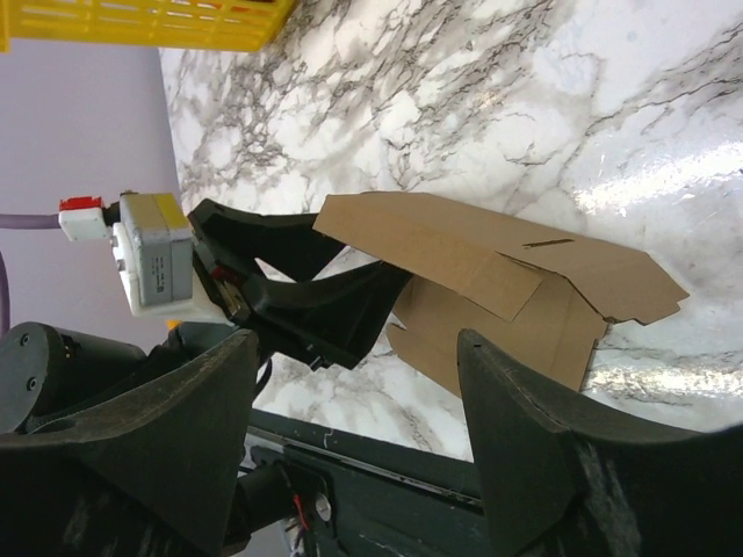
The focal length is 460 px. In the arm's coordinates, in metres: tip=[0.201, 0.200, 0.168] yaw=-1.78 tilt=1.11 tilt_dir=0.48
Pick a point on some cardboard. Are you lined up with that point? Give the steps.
Cardboard: at (512, 277)
Spot straight below the gripper: (590, 295)
Offset right in the image ≈ 0.015 m (measured parallel to the ground, though from here the point appears left of the landing spot)
Offset up in the image ≈ 0.017 m
Image right, in the arm's axes = (cos(yaw), sin(yaw)) = (cos(-1.78), sin(-1.78)) = (-0.208, -0.978)
Image up, in the arm's axes = (-sin(yaw), cos(yaw)) = (0.978, -0.208)
Move = offset right × image right + offset up × image up = 0.015 × (-0.208, -0.978) + 0.017 × (0.978, -0.208) = (0.014, -0.018) m
Goal = tip + move = (0.201, 0.200) + (0.014, -0.018) = (0.215, 0.182) m
Distance to move = √(0.014² + (-0.018)²) = 0.023 m
Lined up (within 0.02 m)? 0.023 ≥ 0.02, so no
